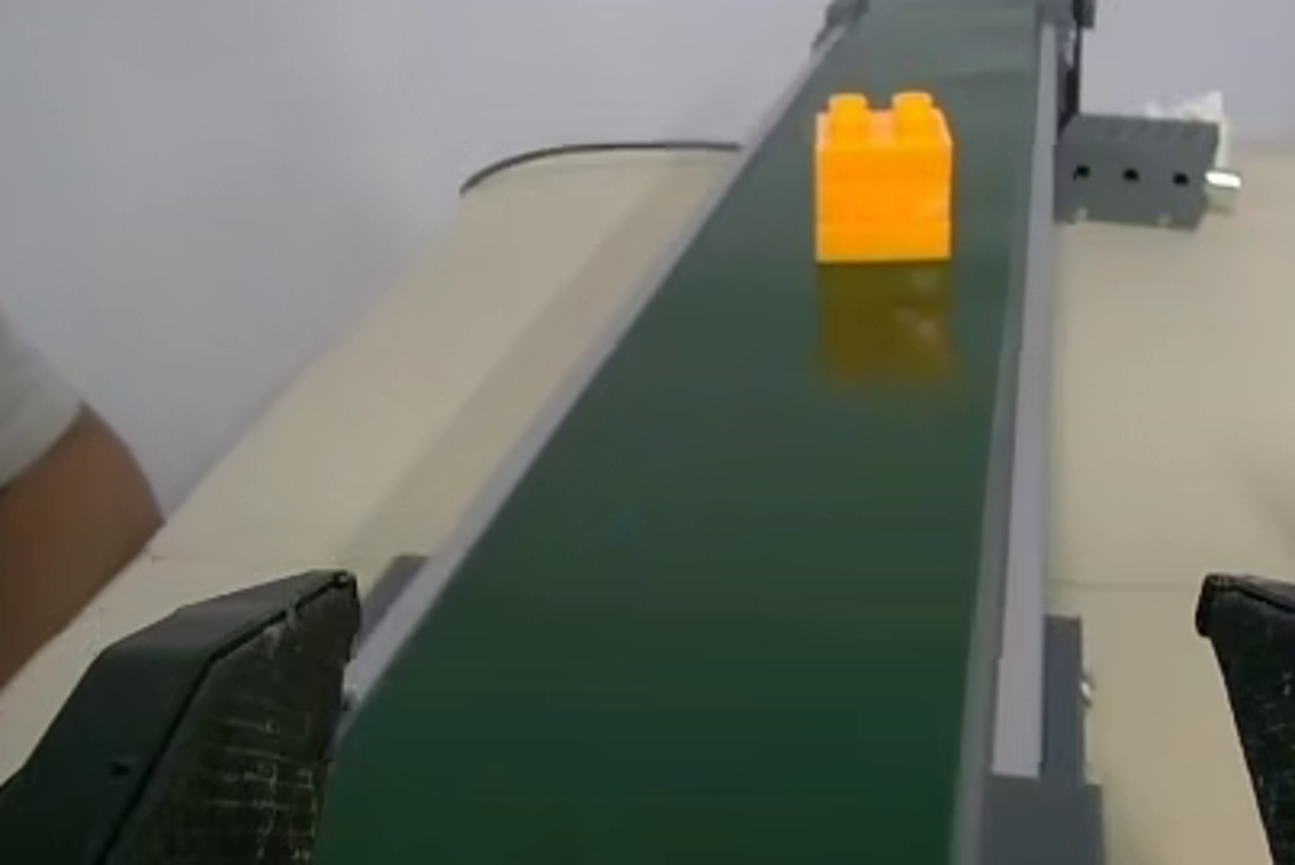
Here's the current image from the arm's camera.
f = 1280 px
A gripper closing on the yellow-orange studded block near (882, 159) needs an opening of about 3.1 centimeters.
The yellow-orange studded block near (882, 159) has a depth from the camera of 29.9 centimeters.
